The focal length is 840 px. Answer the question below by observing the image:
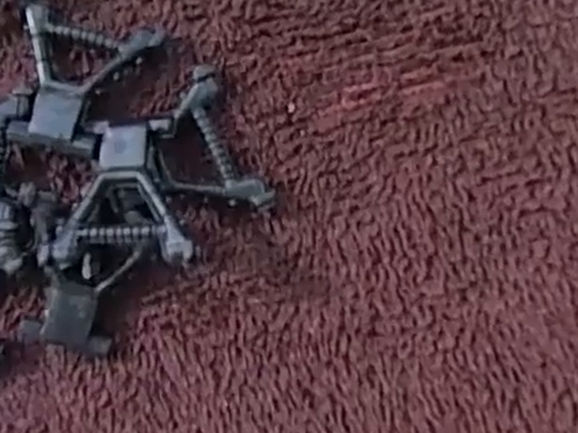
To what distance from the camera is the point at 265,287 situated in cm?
11.4

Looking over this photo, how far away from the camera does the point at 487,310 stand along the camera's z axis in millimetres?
117

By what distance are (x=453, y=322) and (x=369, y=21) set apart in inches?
1.67

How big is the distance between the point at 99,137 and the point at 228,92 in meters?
0.019

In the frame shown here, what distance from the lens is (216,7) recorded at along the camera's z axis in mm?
115

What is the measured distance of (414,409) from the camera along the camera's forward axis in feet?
0.380

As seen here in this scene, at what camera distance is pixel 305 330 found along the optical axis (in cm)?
11.5

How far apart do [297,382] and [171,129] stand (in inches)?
1.50

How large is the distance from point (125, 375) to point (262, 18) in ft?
0.171

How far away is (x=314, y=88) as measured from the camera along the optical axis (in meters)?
0.116

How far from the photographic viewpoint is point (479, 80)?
117 mm

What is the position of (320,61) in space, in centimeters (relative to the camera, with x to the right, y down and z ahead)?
(0.4, -2.1, 11.6)

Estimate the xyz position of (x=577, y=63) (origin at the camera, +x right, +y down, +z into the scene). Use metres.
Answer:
(0.039, -0.021, 0.118)

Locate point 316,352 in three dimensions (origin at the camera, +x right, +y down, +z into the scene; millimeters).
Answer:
(4, 19, 115)

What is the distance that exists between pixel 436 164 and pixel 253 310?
0.104ft

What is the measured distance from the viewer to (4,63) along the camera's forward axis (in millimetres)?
113

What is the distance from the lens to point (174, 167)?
11.1cm

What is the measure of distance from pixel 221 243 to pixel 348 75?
0.029 metres
